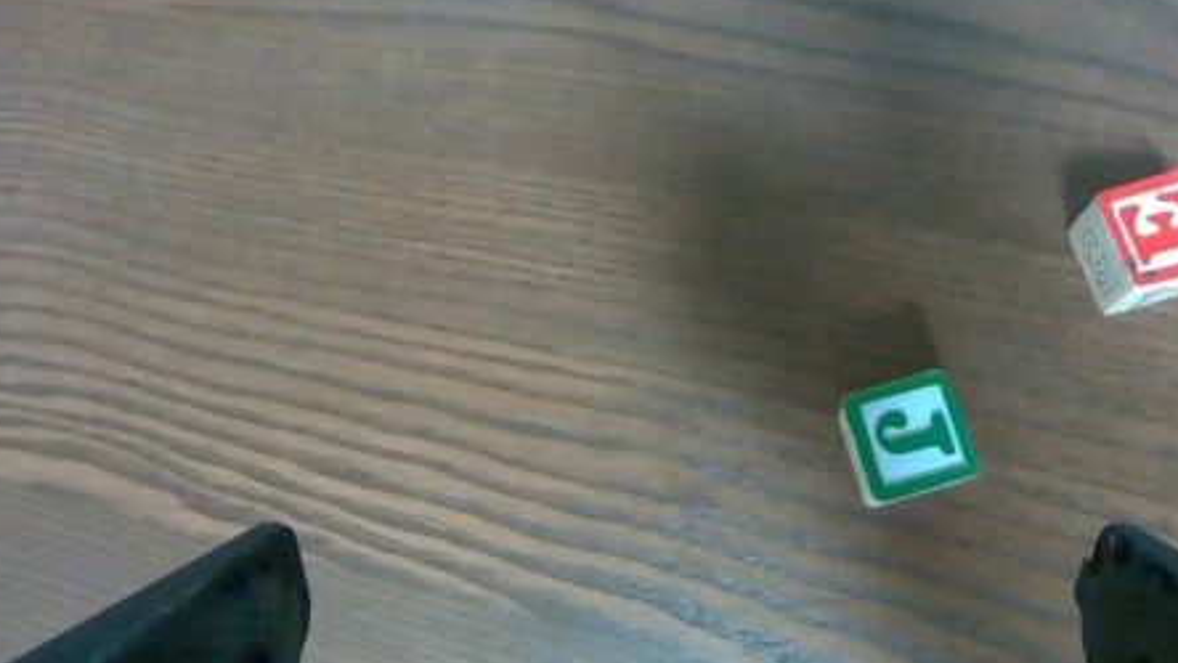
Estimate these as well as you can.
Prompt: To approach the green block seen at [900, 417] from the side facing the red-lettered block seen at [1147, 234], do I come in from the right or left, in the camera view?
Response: right

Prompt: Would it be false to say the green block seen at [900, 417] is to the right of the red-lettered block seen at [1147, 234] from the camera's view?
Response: yes

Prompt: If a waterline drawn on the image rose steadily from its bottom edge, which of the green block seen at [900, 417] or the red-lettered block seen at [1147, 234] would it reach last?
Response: the red-lettered block

